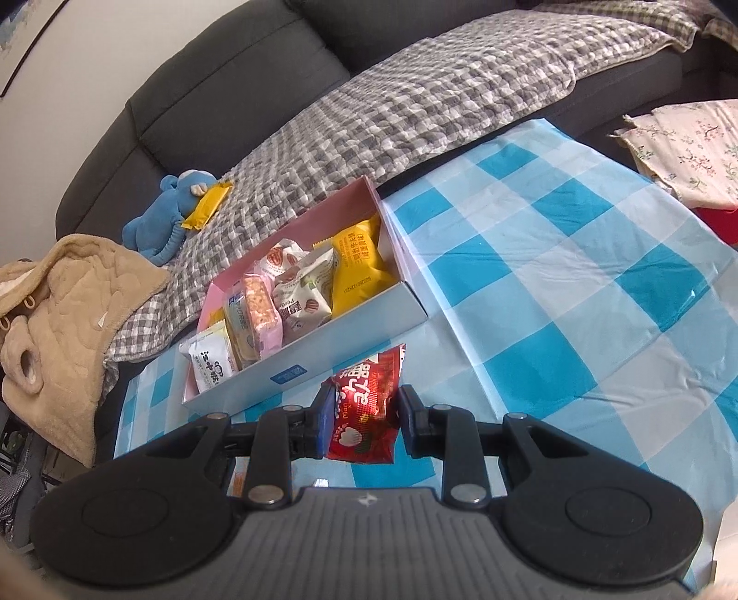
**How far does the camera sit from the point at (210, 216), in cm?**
60.2 cm

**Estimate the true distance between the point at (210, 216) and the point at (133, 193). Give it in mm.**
469 mm

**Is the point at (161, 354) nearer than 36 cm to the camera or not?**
Nope

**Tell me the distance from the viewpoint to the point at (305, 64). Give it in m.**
0.699 m

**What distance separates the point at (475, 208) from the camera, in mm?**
303 mm

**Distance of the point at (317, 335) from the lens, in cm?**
25.4 cm

